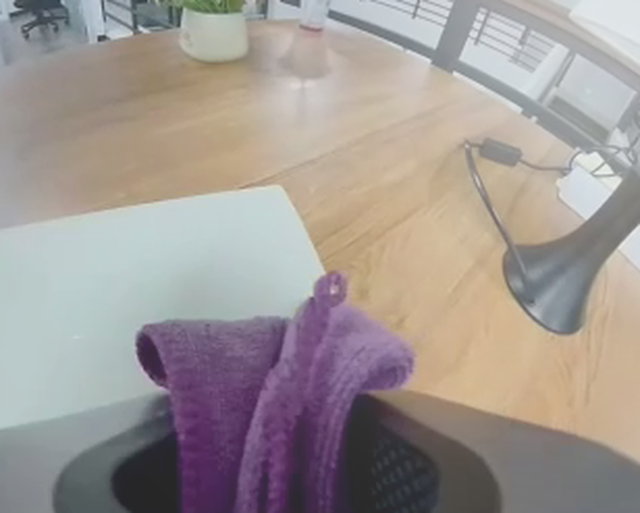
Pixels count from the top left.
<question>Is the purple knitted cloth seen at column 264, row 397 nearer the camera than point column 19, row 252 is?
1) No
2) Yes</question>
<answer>2)</answer>
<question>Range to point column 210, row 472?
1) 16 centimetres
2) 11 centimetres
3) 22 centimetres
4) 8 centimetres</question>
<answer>4)</answer>
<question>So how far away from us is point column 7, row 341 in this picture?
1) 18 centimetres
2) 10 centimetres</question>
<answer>2)</answer>
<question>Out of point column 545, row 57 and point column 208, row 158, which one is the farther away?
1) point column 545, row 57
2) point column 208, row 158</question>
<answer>1)</answer>
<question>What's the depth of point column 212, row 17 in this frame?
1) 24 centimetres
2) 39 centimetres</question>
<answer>2)</answer>
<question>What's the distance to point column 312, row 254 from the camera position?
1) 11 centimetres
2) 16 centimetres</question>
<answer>2)</answer>
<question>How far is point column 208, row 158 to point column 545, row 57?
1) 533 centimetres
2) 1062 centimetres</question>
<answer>1)</answer>
